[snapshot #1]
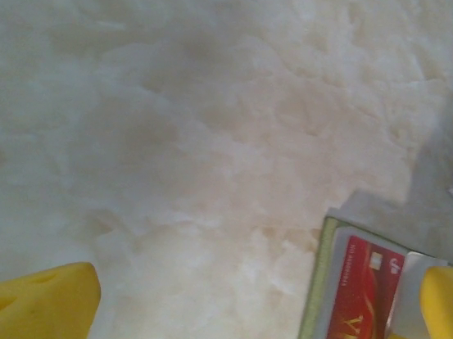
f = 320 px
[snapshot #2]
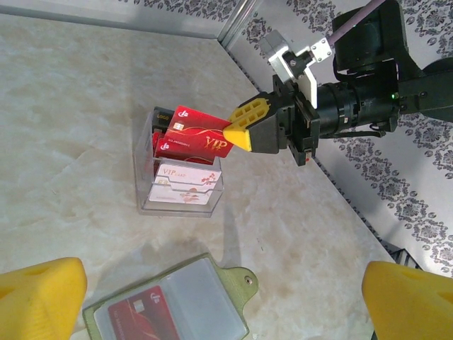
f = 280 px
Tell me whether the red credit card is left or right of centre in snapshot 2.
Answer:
left
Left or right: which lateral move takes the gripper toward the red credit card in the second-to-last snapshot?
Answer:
right
